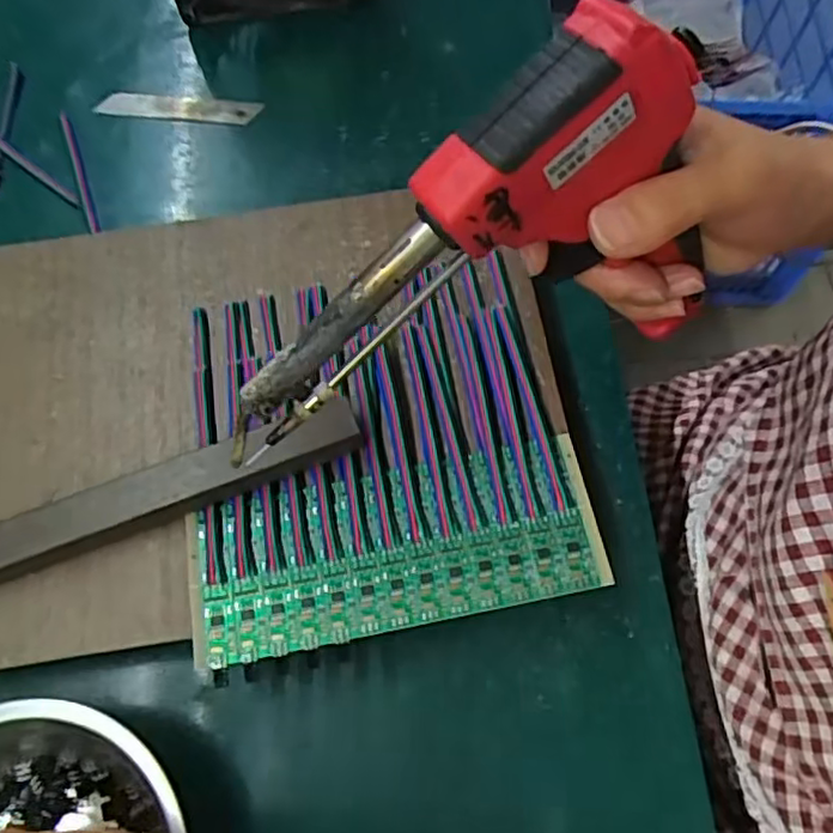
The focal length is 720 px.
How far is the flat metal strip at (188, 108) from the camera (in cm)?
43.7
